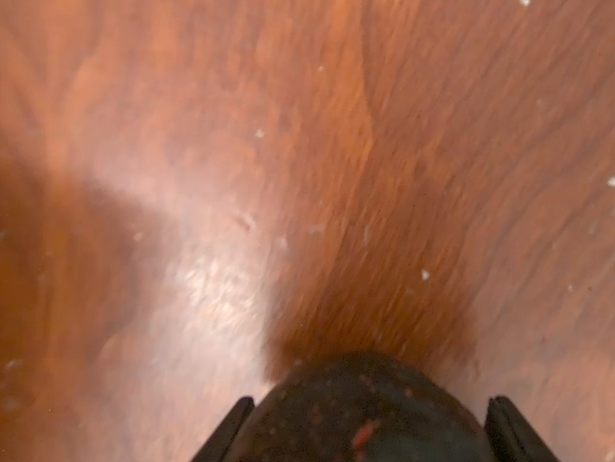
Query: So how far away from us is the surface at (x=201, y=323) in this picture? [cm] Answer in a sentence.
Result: In camera coordinates, the surface at (x=201, y=323) has a depth of 10.1 cm.
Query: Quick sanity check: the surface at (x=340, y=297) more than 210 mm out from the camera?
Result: no
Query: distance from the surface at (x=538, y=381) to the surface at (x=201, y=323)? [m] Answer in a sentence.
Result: Going straight from the surface at (x=538, y=381) to the surface at (x=201, y=323) covers 0.088 m.
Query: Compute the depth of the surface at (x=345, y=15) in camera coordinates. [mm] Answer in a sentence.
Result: The distance from the camera to the surface at (x=345, y=15) is 70 mm.
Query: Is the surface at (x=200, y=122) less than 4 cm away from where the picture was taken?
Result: no
